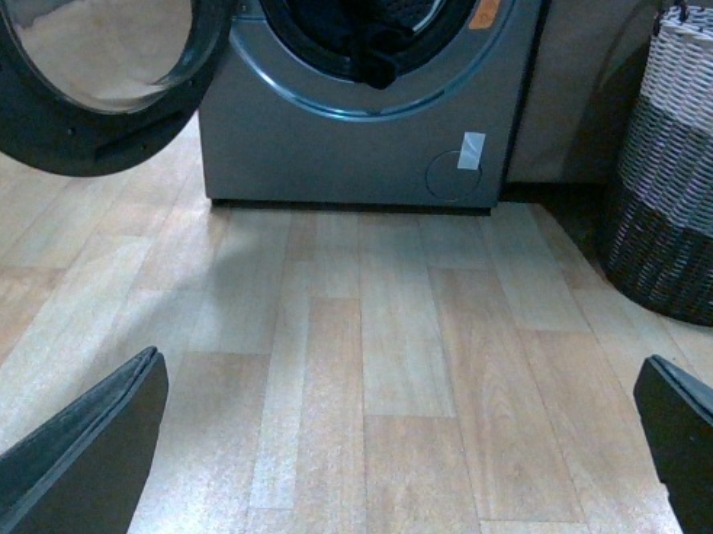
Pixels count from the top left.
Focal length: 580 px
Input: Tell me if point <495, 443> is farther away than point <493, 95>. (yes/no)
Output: no
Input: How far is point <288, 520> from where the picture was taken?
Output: 647mm
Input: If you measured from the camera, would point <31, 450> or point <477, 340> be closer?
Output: point <31, 450>
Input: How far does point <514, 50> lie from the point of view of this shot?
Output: 1011mm
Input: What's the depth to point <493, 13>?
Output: 978mm
